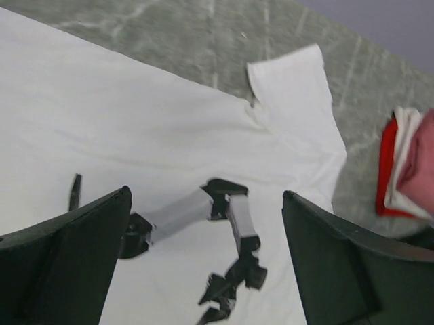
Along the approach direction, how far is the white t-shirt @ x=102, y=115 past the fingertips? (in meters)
approximately 0.161 m
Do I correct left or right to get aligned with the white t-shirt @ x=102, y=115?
left
